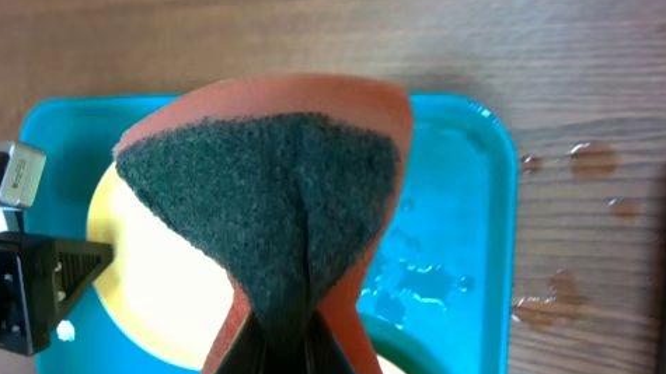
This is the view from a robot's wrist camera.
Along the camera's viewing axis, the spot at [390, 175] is 3.0 in out.
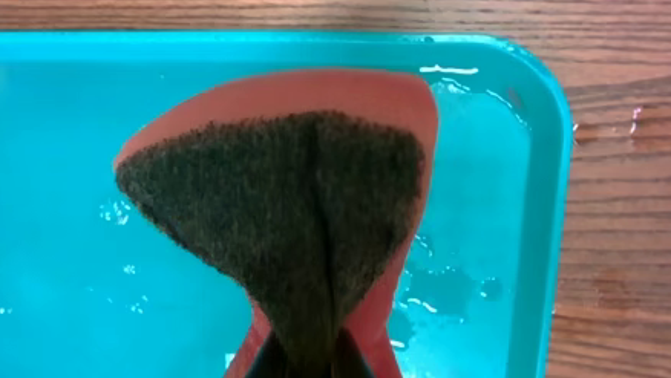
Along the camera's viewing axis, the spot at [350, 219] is 3.2 in out.
